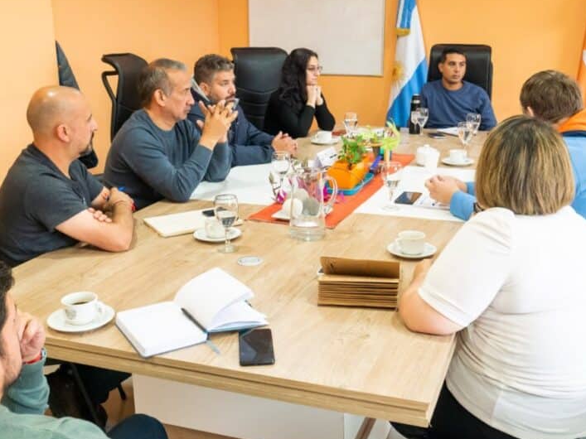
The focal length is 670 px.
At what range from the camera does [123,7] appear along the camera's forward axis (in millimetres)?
4886

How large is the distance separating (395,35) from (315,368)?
463cm

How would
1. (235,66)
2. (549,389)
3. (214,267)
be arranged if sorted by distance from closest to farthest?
(549,389)
(214,267)
(235,66)

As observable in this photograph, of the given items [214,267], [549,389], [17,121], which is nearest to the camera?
[549,389]

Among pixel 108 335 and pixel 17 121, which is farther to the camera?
pixel 17 121

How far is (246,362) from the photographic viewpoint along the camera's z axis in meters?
1.37

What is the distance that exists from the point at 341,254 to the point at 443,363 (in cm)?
65

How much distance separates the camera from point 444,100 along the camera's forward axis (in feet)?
15.1

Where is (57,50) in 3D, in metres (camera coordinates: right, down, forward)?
(-1.34, -0.97, 3.82)

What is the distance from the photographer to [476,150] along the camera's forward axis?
3500 mm

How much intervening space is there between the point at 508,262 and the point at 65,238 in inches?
52.7

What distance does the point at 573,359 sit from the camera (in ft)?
4.75

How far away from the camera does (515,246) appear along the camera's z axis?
1.40 metres

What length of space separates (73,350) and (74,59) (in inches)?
136

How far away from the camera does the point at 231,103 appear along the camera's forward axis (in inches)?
108

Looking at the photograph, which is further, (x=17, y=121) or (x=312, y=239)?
(x=17, y=121)

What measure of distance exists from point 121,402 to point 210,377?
128 cm

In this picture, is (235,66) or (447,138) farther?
(235,66)

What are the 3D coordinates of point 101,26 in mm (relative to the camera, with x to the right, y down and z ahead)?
(-1340, -1348, 4691)

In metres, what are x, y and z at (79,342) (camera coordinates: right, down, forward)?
(-0.47, 0.27, 1.48)

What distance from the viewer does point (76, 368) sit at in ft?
6.43

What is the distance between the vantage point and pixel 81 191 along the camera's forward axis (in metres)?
2.25

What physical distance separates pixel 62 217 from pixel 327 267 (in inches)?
33.2
